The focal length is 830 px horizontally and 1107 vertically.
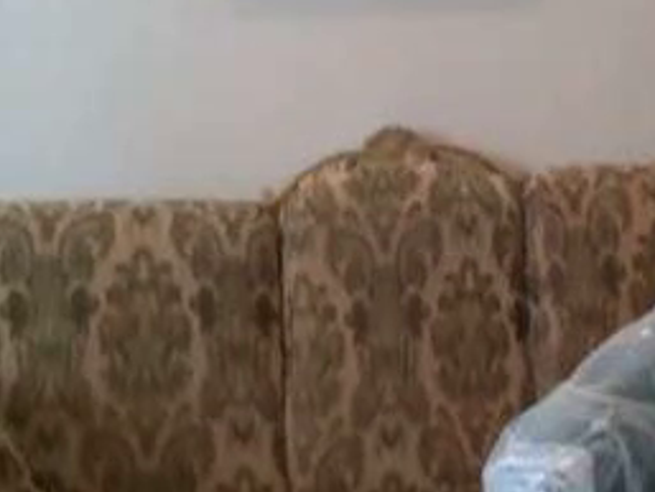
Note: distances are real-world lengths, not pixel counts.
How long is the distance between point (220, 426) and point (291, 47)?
0.732 m

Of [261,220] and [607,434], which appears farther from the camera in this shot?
[261,220]

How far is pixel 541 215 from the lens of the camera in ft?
5.897

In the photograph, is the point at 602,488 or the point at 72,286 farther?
the point at 72,286

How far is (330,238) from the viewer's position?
5.924 ft

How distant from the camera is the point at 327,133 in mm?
2084

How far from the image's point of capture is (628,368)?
273mm

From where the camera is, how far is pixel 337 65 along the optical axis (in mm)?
2081

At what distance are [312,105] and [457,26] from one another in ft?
1.274

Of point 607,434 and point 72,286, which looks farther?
point 72,286

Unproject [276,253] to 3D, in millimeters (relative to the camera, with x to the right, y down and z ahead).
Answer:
(-99, 13, 1820)

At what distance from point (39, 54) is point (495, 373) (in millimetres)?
1187

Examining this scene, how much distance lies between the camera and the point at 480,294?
5.814 ft

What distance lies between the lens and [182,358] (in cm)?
176.0

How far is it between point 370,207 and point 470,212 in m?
0.216

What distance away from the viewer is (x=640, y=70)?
6.767 feet

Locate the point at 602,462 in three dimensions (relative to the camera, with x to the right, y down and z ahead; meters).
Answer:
(0.086, 0.051, 0.249)

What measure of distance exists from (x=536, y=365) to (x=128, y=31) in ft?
3.660

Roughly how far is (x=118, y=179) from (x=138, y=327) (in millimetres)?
415

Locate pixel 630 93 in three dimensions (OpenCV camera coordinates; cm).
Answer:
(78.2, -30.1, 206.4)

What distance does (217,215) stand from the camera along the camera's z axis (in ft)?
5.993
